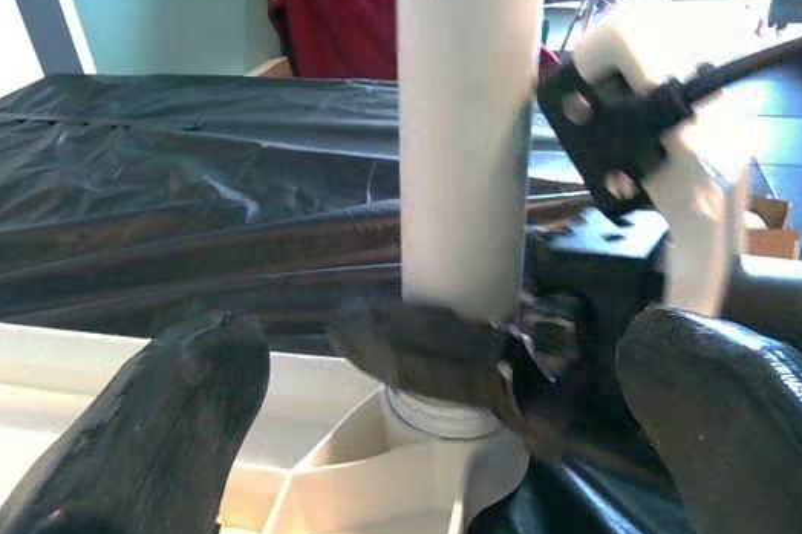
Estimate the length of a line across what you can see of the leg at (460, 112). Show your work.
Real size ≈ 3.0 cm
Edge pixels: (400, 112), (528, 112)
Apparent size = 528 - 400 = 128 px
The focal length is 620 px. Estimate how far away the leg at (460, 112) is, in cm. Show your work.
Distance = focal length * real size / apparent size = 620 * 3.0 / 128 = 14.5 cm
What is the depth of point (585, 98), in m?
0.13
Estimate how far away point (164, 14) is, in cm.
92.6
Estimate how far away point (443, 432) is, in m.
0.18
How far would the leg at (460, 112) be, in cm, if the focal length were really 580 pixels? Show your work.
Distance = focal length * real size / apparent size = 580 * 3.0 / 128 = 13.6 cm
